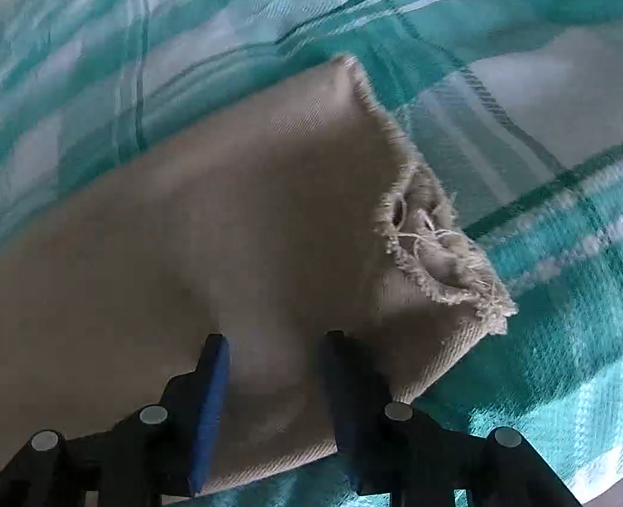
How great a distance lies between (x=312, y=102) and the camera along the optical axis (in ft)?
0.49

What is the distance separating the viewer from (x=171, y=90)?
19.1 centimetres

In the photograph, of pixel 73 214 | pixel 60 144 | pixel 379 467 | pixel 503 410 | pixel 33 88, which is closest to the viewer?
pixel 379 467

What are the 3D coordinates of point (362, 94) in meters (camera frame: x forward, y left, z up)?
(0.144, -0.023, 0.066)

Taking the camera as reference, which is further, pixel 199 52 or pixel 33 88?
pixel 33 88

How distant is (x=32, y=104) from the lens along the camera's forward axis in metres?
0.26

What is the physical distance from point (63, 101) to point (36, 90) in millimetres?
90

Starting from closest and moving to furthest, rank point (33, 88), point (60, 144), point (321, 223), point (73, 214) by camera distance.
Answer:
1. point (321, 223)
2. point (73, 214)
3. point (60, 144)
4. point (33, 88)

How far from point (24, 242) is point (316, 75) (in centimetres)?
18.7

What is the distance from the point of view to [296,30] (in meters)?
0.18

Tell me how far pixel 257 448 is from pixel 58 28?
1.683 feet

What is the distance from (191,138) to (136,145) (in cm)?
5.0

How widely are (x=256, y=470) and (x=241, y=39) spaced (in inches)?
8.50

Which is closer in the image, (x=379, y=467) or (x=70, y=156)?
(x=379, y=467)

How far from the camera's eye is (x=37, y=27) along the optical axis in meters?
0.36

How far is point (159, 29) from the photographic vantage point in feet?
0.75

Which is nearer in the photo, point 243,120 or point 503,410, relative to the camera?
point 503,410

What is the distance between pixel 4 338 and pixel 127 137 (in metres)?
0.14

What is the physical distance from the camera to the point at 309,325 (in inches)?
4.54

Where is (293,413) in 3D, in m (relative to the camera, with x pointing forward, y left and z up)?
(0.105, 0.005, -0.049)

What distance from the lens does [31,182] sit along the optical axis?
0.687ft

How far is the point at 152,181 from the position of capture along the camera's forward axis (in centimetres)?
15.3

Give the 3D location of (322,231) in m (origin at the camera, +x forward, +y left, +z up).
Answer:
(0.126, -0.004, 0.007)
